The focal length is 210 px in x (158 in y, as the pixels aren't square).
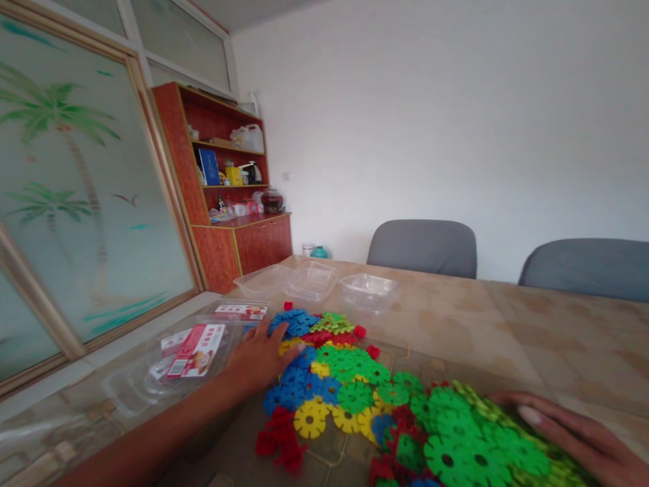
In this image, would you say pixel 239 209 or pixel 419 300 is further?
pixel 239 209

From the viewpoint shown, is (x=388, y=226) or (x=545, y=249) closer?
(x=545, y=249)

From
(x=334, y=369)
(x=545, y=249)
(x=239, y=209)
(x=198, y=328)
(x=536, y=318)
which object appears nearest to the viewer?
(x=334, y=369)

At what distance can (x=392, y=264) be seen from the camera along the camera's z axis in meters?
0.97

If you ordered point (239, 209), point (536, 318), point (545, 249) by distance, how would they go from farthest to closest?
point (239, 209), point (545, 249), point (536, 318)

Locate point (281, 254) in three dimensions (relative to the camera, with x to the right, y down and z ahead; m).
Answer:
(-0.415, 0.135, 1.963)

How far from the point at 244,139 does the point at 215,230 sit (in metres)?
1.02

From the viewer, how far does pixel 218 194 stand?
62.40 inches

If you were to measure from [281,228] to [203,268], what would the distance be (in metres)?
0.76

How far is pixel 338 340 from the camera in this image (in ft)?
1.31

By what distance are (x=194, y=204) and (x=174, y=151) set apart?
0.43 metres

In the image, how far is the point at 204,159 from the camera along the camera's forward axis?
1.32 meters

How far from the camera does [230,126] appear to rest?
158.9cm

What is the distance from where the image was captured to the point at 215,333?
0.39 m

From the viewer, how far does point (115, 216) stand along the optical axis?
3.507ft

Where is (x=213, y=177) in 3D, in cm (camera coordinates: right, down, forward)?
(-78.0, -61.0, 141.1)

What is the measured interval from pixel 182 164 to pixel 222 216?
52.0 cm

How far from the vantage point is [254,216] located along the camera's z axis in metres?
1.97

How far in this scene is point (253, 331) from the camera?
36.8 cm

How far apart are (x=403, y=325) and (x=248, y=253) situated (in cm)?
129.7

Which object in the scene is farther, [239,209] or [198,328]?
[239,209]

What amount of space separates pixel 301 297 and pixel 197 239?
4.437 ft

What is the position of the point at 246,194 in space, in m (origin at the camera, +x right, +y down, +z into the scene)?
(-0.730, -0.603, 1.904)
